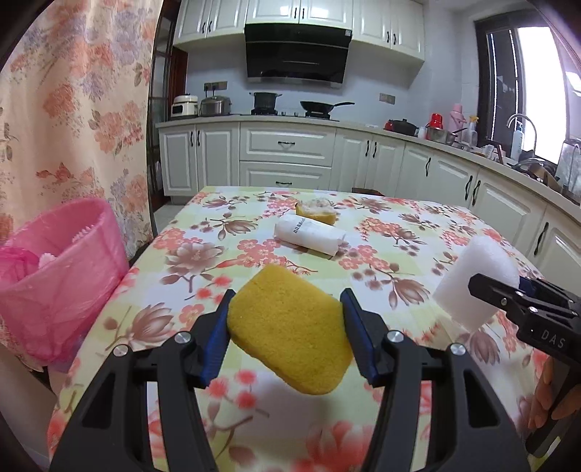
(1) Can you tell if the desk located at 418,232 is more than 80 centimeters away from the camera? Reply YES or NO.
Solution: NO
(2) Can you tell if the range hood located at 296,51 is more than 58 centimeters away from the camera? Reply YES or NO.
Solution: YES
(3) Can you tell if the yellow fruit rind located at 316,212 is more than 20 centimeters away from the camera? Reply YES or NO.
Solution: YES
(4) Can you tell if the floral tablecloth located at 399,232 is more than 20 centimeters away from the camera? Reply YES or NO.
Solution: YES
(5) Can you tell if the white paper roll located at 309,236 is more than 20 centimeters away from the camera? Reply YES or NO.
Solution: YES
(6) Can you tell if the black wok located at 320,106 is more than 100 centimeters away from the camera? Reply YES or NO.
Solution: YES
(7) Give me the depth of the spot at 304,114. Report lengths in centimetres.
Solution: 192.2
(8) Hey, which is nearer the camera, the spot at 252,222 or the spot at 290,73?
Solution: spot at 252,222
